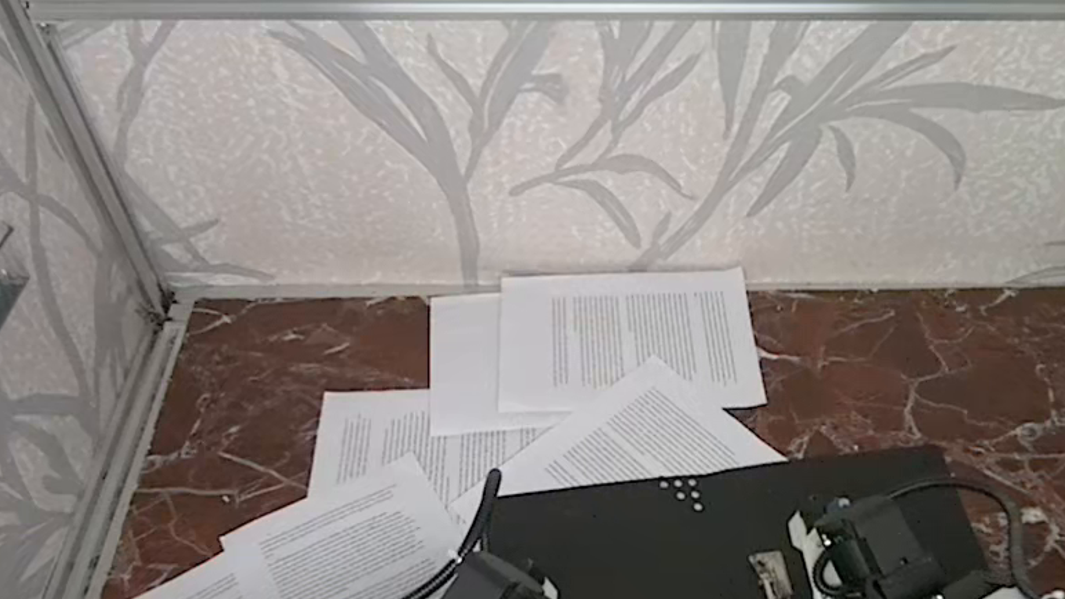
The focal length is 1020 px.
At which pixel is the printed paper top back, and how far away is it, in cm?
(567, 340), 119.1 cm
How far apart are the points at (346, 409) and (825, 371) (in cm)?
54.4
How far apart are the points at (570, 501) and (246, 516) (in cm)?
33.0
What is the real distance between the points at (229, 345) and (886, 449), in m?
0.757
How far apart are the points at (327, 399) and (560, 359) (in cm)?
26.6
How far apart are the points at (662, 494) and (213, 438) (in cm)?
49.2
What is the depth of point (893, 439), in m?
1.107
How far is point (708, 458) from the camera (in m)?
1.081
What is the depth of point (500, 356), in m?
1.166
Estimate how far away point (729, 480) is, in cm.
107.7
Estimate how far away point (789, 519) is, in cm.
91.4
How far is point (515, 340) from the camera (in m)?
1.190
